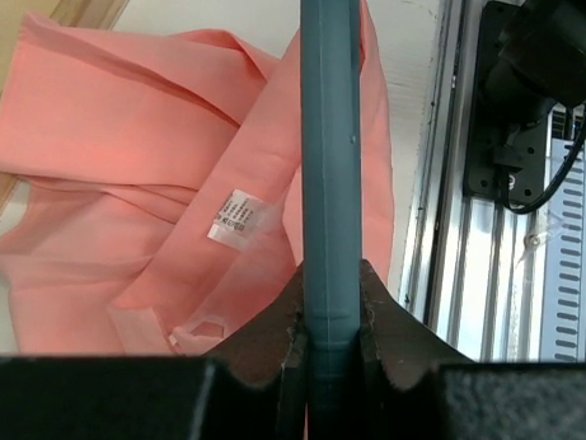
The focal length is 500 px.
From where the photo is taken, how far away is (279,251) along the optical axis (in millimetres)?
346

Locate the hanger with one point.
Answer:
[331, 96]

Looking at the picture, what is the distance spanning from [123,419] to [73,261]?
347 mm

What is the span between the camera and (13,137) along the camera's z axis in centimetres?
34.9

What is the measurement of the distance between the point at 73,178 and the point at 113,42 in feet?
0.336

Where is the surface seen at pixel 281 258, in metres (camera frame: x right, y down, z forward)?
(-0.008, 0.026, 0.346)

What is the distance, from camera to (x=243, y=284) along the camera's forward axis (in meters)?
0.343

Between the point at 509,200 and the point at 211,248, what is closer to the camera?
the point at 211,248

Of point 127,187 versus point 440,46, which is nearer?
point 127,187

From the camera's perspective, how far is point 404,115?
44.4 cm

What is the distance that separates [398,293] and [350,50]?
1.064ft

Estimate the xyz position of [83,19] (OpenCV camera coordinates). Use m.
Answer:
(-0.166, -0.159, 0.403)

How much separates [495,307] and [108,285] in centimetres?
29.9

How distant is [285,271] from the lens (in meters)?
0.345

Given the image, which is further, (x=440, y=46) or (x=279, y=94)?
(x=440, y=46)

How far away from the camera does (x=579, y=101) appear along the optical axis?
329 mm

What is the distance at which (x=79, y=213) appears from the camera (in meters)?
0.362

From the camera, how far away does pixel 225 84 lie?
1.285ft
